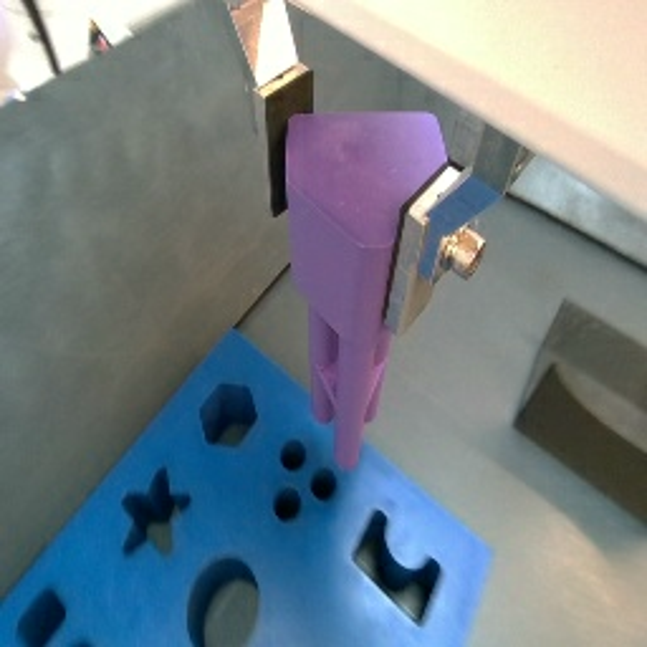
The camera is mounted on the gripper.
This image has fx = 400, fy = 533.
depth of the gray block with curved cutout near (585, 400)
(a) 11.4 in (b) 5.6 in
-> a
